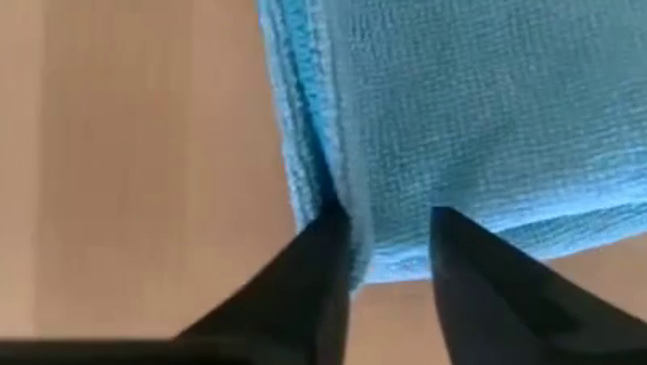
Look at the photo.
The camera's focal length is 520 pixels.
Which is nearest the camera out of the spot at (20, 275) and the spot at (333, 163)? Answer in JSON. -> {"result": "spot at (333, 163)"}
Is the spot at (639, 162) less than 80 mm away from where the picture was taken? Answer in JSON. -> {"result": false}
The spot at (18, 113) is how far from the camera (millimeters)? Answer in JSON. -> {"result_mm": 156}
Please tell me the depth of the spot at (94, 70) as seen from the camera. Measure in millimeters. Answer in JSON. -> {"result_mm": 151}
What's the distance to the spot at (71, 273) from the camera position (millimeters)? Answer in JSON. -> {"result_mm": 158}
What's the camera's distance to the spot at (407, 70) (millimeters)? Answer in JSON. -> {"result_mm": 115}
